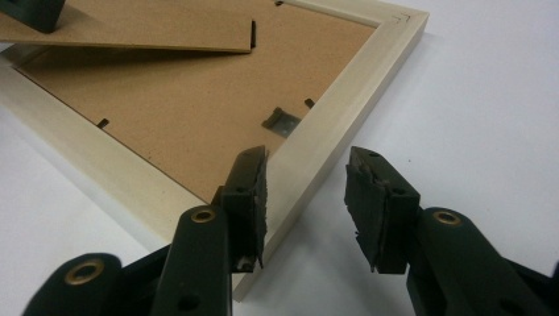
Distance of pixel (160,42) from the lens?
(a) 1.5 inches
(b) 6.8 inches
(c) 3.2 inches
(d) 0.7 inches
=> b
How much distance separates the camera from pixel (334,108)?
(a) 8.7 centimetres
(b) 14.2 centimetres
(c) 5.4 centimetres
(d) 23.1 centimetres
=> b
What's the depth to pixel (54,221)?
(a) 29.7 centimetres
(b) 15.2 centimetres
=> b
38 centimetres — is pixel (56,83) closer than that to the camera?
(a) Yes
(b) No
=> a
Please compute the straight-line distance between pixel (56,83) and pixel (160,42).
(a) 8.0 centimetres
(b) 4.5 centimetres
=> a
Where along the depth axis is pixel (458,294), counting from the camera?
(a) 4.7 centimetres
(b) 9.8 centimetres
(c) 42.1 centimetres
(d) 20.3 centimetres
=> a
